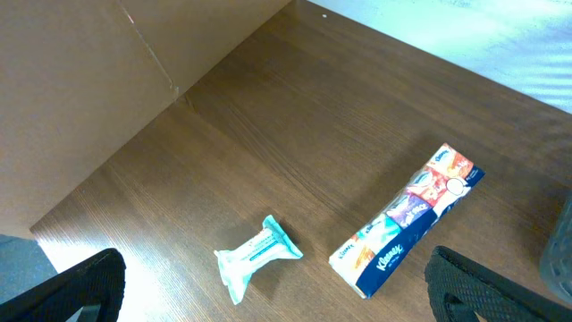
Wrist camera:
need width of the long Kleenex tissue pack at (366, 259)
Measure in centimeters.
6.2 centimeters
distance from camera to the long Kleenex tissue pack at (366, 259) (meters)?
0.402 meters
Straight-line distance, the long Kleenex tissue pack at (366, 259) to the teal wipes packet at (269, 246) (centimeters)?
14.2 centimeters
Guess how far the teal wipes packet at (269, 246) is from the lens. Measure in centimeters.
43.7 centimeters
